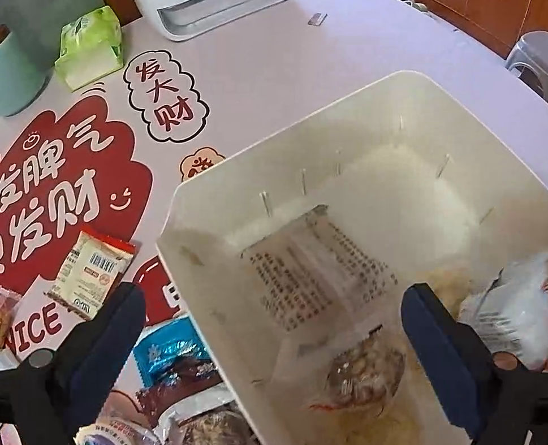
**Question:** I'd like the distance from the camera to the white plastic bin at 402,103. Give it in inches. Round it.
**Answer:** I'd estimate 11 in.

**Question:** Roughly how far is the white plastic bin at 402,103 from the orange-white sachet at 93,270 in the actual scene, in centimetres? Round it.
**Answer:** approx 31 cm

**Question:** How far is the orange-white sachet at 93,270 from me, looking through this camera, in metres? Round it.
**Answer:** About 0.29 m from the camera.

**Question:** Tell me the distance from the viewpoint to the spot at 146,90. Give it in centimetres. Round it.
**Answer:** It's 41 cm away.

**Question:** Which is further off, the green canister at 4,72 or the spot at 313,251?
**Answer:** That would be the green canister at 4,72.

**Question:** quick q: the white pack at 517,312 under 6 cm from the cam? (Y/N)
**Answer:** N

